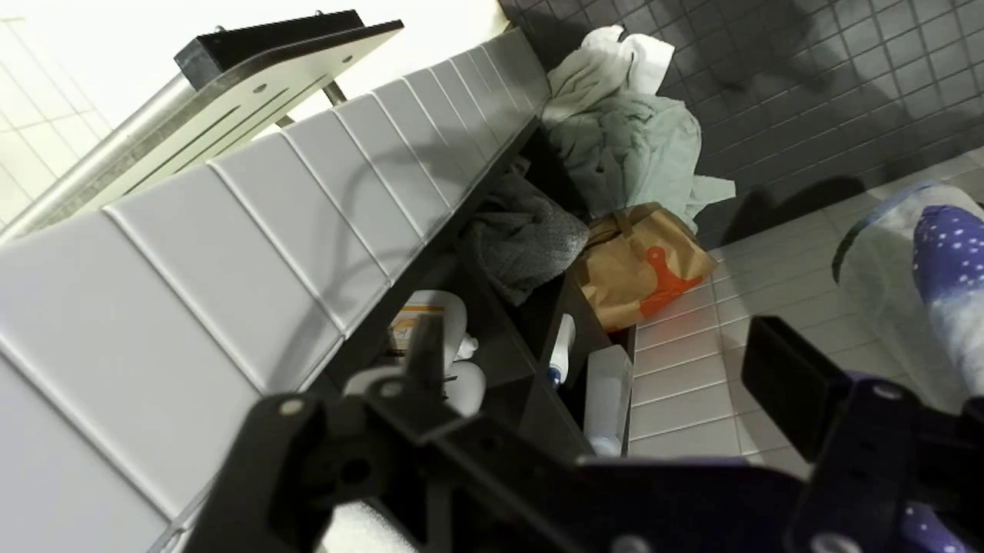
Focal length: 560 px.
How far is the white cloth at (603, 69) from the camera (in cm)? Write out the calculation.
Physical size ≈ 12.0 cm
Opposite edges: (592, 32), (611, 93)
Size in pixels = √((611 − 592)² + (93 − 32)²) = 64 px
Depth = focal length × physical size ÷ size in pixels = 560 × 12.0 ÷ 64 = 105.0 cm
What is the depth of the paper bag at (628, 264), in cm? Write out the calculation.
Physical size ≈ 20.3 cm
Opposite edges: (584, 295), (684, 226)
Size in pixels = √((684 − 584)² + (295 − 226)²) = 121 px
Depth = focal length × physical size ÷ size in pixels = 560 × 20.3 ÷ 121 = 94.0 cm
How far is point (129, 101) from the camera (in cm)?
109.3
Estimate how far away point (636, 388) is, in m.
0.926
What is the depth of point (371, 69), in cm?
113.5
